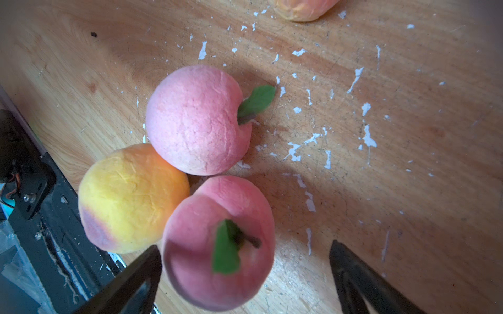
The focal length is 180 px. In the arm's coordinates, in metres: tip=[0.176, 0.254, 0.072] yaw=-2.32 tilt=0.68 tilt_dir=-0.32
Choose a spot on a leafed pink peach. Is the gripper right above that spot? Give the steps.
Leafed pink peach: pixel (218, 244)
Where the gripper would land: (247, 253)
Gap right in the image ≈ -0.010 m
Gap up in the image ≈ 0.007 m
Image right, in the arm's axes = (cos(yaw), sin(yaw)) = (cos(-2.32), sin(-2.32)) = (-0.681, -0.732)
Image up, in the arm's axes = (-sin(yaw), cos(yaw)) = (0.732, -0.681)
Move = gap right × image right + gap up × image up = -0.010 × (-0.681, -0.732) + 0.007 × (0.732, -0.681) = (0.012, 0.003) m
Goal = tip + move = (0.176, 0.254) + (0.012, 0.003) = (0.188, 0.257) m
Length of the move = √(0.012² + 0.003²) = 0.012 m
Lined up (within 0.02 m)? 0.012 < 0.02, so yes
